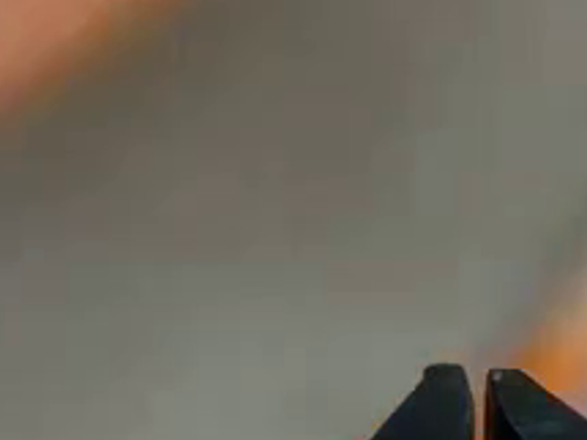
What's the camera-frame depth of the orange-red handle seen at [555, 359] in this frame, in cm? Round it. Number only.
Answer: 12
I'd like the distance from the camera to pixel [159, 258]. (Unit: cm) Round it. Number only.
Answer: 12
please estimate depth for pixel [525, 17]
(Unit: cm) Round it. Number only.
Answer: 10
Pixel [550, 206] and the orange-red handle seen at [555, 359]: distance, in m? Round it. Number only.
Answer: 0.02
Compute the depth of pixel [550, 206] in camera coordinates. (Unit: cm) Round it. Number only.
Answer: 11
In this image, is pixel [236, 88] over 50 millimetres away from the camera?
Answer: yep
